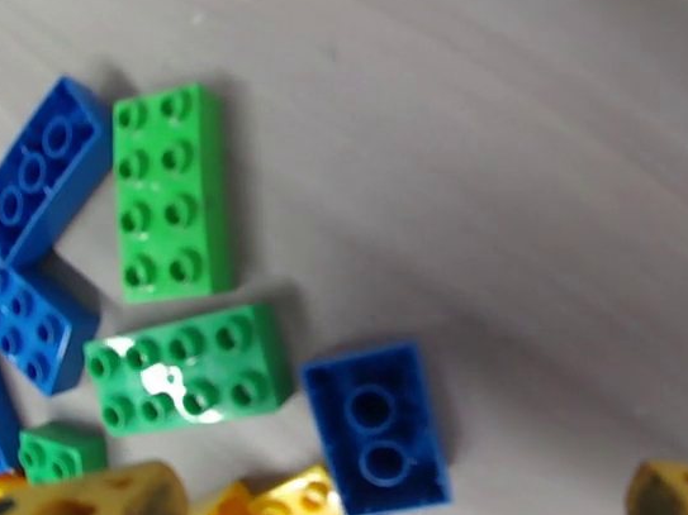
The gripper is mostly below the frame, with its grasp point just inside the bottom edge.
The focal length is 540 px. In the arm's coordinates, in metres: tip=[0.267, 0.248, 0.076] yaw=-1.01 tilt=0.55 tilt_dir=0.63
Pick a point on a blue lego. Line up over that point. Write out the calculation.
Blue lego: pixel (376, 428)
Spot straight below the gripper: (428, 431)
Gap right in the picture ~ -0.014 m
Gap up in the picture ~ 0.002 m
Picture right, in the arm's axes = (cos(yaw), sin(yaw)) = (cos(-1.01), sin(-1.01)) = (0.532, -0.847)
Picture up, in the arm's axes = (-sin(yaw), cos(yaw)) = (0.847, 0.532)
Move = gap right * picture right + gap up * picture up = -0.014 * (0.532, -0.847) + 0.002 * (0.847, 0.532) = (-0.006, 0.013) m
Target = tip + move = (0.267, 0.248) + (-0.006, 0.013) = (0.261, 0.261) m
Distance to move = sqrt((-0.006)**2 + 0.013**2) = 0.014 m
Lined up to begin with (within 0.02 m)? 0.014 < 0.02, so yes
